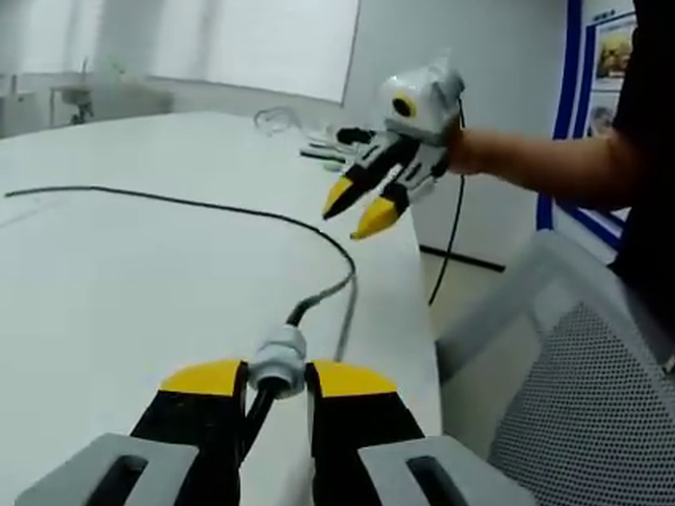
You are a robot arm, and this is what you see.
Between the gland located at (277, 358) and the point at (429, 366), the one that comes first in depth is the gland located at (277, 358).
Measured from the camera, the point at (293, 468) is 19.2 cm away.
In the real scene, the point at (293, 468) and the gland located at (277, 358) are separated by 12.6 cm, point to point.
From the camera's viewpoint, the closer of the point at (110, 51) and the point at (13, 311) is the point at (13, 311).
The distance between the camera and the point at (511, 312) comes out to 29.4 cm.
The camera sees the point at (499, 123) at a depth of 218.6 cm.
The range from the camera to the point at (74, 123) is 225.8 cm.
